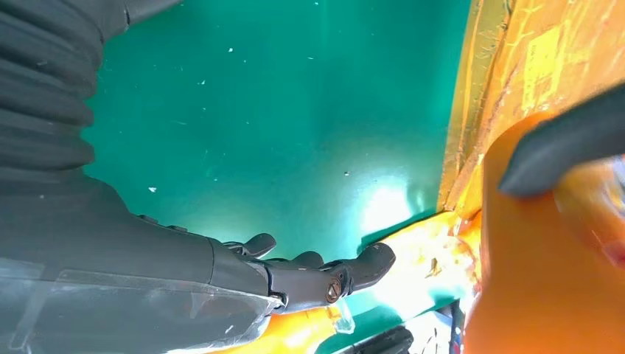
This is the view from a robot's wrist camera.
What's the range from the camera to the surface at (x=220, y=174) (cm)? Digits only.

24.0

Nearer to camera: the surface at (x=440, y=106), or the surface at (x=270, y=43)?

surface at (x=270, y=43)

Check whether the distance from the camera to the surface at (x=170, y=154) is below 10 cm.

No

In terms of depth, which comes first from the camera: the surface at (x=419, y=150) or the surface at (x=195, y=195)?

surface at (x=195, y=195)

Is the separation between the surface at (x=503, y=59) and the camera under 60 cm?

Yes

